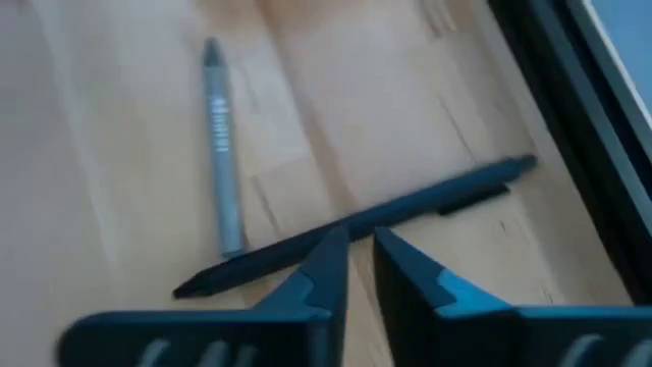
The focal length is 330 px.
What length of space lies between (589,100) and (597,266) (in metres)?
0.065

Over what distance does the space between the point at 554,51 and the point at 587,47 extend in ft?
0.038

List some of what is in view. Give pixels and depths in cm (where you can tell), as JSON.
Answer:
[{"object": "grey crayon", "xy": [220, 153], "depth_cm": 13.1}, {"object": "black pen", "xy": [356, 226]}]

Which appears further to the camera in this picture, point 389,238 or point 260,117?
point 260,117

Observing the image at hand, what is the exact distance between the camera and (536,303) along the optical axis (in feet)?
0.418

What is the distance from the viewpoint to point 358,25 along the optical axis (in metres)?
0.142

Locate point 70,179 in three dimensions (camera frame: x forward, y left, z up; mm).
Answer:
(129, 103, 2)

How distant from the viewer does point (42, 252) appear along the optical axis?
4.90 inches

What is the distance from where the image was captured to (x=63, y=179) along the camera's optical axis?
0.422ft

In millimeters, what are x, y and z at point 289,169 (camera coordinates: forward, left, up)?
(132, 17, 6)

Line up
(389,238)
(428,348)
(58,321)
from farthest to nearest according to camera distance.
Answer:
(58,321), (389,238), (428,348)

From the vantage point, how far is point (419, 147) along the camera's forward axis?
13.5cm

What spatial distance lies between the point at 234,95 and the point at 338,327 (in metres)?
0.103

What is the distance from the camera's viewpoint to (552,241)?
0.131 meters

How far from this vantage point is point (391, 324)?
0.083m

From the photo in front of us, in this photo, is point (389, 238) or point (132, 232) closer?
point (389, 238)

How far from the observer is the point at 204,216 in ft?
0.421

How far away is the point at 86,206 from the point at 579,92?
19.2 centimetres
